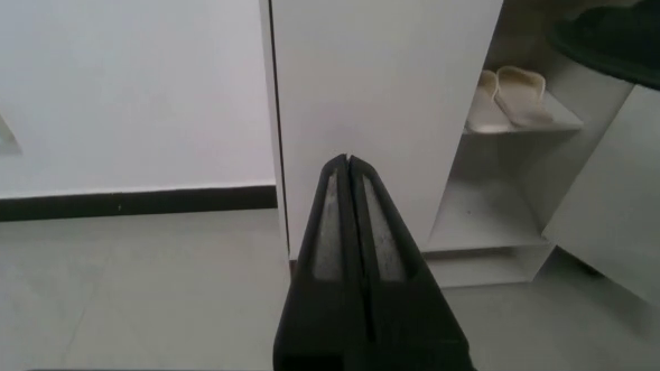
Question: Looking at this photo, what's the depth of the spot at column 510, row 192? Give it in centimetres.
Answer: The camera is 80 centimetres from the spot at column 510, row 192.

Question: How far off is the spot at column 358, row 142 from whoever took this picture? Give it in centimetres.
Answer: The depth is 49 centimetres.

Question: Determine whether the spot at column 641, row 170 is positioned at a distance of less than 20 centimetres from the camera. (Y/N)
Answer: N.

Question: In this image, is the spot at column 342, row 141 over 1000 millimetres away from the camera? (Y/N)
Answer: N.

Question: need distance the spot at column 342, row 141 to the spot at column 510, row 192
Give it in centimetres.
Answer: That's roughly 49 centimetres.

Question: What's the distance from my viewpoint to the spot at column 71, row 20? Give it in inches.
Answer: Depth: 24 inches.

